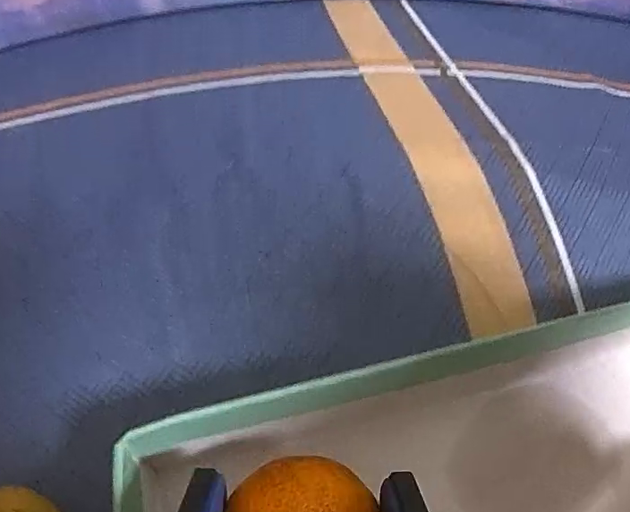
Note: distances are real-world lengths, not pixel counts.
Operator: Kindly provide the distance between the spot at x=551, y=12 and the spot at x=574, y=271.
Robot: 8.2 in
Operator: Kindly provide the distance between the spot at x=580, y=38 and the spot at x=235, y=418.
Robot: 11.7 in
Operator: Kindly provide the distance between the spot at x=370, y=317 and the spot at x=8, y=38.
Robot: 9.3 in
